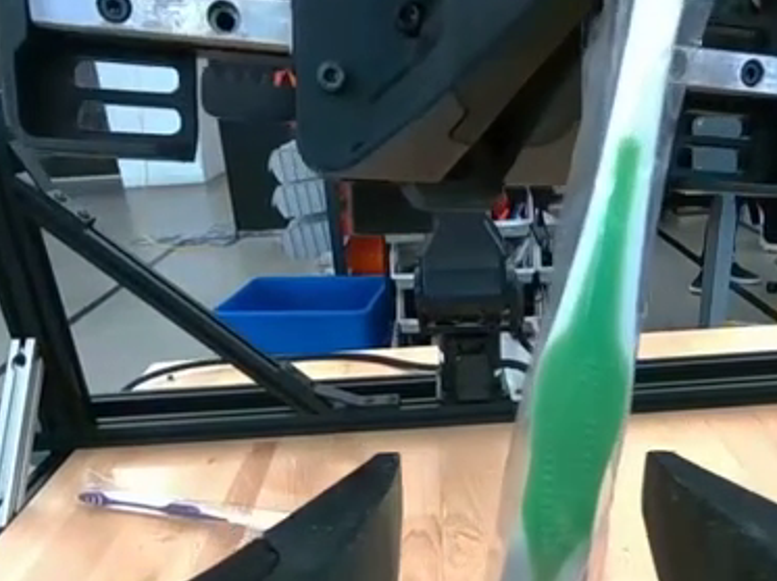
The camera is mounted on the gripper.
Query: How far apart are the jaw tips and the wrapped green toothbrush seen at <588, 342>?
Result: The wrapped green toothbrush seen at <588, 342> is 3.6 centimeters away.
